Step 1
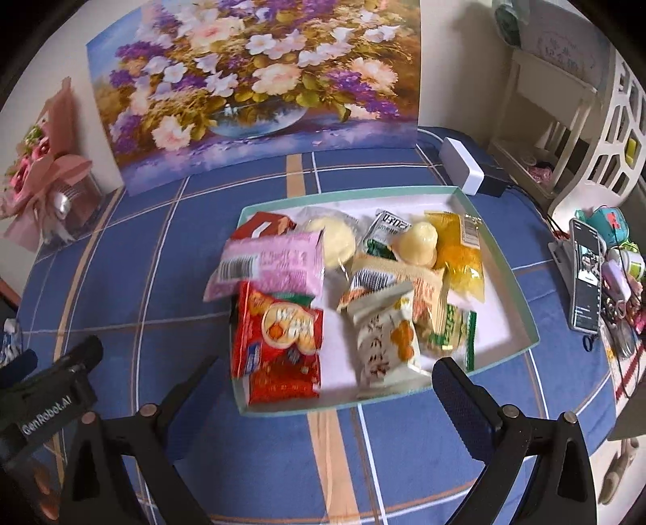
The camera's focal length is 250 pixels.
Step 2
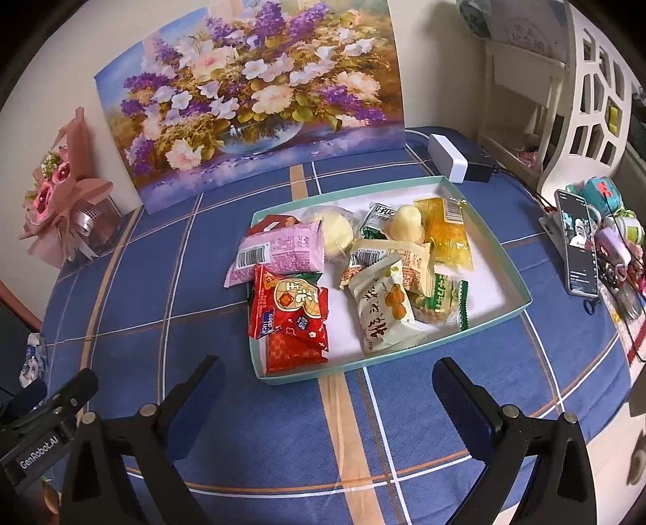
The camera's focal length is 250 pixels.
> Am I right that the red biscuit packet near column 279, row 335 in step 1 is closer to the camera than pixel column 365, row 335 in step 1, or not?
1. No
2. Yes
2. Yes
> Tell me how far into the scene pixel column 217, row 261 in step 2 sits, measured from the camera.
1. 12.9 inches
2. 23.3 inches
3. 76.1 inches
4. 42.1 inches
1. 12.9 inches
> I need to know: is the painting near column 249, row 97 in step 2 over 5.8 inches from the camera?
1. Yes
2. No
1. Yes
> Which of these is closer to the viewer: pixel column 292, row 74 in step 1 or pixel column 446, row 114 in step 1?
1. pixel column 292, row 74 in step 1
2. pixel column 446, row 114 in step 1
1. pixel column 292, row 74 in step 1
